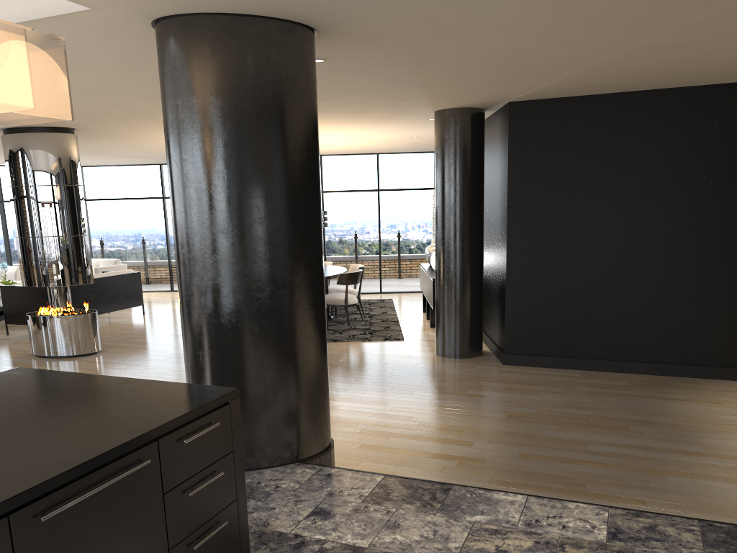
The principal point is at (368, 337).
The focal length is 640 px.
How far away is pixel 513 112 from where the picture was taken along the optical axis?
252 inches

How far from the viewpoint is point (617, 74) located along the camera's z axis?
518cm

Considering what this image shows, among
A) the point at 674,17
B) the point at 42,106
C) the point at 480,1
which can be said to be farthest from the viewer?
the point at 674,17

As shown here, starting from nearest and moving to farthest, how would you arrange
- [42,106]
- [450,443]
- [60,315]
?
[42,106]
[450,443]
[60,315]

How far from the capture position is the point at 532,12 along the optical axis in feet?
11.2

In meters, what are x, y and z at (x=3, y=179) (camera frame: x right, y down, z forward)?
(-7.34, -3.17, 12.77)

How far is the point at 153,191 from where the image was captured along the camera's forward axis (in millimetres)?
13667

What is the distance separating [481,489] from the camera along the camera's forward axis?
3.45 meters

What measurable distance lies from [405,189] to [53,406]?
35.2 ft

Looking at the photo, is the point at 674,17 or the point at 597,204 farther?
the point at 597,204

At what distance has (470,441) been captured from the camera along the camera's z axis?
4.74 m

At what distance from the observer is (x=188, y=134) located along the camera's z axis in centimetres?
340

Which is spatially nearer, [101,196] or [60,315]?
[60,315]

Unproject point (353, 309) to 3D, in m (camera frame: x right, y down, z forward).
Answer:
(-0.25, -0.48, 10.88)

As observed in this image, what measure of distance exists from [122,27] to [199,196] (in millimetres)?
1022

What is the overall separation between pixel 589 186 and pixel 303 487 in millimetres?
4404

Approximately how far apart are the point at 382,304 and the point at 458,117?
4892 mm

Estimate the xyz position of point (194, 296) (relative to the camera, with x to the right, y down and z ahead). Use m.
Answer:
(-0.98, -0.23, 3.60)

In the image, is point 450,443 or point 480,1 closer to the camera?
point 480,1

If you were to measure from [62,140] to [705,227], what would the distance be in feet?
23.0

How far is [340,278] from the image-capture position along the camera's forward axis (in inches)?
362

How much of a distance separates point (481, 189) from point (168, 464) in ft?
18.5

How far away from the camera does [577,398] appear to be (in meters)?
5.71
